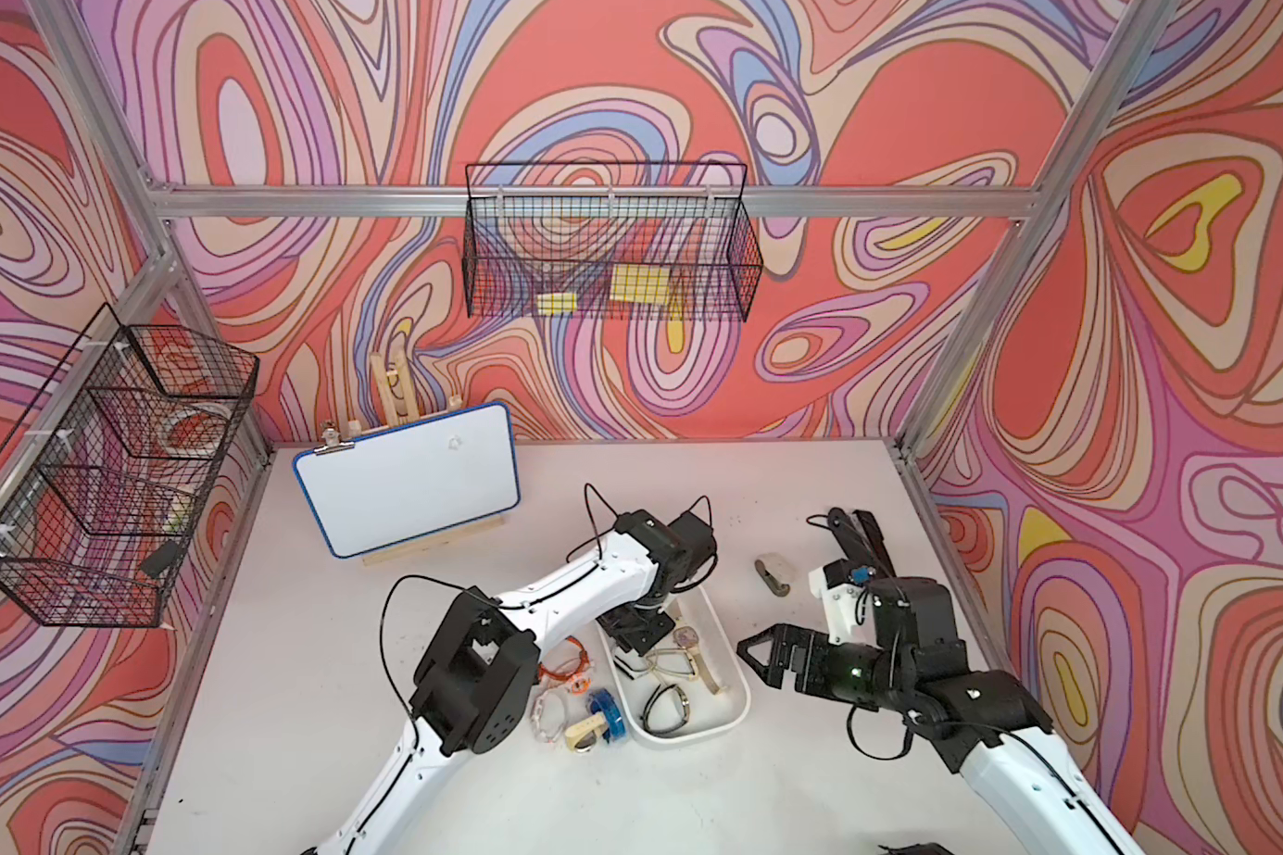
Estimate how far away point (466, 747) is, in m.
0.60
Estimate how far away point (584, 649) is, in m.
0.93
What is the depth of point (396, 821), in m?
0.62
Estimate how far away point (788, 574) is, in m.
1.02
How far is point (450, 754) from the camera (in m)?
0.60
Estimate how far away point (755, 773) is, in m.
0.86
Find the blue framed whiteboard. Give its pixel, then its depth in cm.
(399, 483), 91.3 cm
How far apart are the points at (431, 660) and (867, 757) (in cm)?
43.4
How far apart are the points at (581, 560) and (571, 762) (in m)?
0.35
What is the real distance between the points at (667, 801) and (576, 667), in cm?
20.0
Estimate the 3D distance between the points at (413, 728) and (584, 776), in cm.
33.3
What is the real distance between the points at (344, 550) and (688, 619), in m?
0.52
